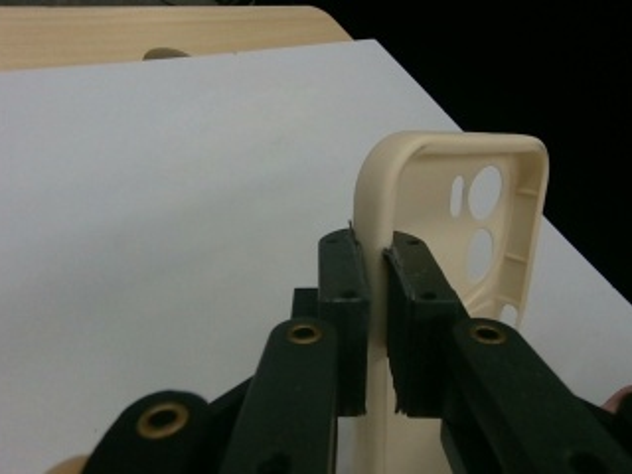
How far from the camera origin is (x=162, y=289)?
0.246 meters

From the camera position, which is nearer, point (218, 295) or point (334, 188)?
point (218, 295)

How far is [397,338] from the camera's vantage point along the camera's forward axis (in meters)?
0.088

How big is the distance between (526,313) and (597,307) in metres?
0.090

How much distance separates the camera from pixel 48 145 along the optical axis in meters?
0.270

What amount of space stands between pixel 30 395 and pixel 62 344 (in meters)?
0.025

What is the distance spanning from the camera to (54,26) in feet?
1.164

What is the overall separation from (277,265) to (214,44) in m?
0.259

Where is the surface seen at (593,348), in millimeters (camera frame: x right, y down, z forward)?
(229, 92, 342)

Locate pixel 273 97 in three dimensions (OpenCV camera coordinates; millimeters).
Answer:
(-37, -121, 375)

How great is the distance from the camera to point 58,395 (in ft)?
0.655

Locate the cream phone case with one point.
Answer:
(467, 198)

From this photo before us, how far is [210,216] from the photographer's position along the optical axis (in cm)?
28.4

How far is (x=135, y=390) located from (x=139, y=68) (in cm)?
24.5

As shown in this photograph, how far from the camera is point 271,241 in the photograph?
290 mm

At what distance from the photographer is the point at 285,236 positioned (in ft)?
0.974

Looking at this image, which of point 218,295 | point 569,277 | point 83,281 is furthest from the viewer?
point 569,277

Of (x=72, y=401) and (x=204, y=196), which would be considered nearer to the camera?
(x=72, y=401)
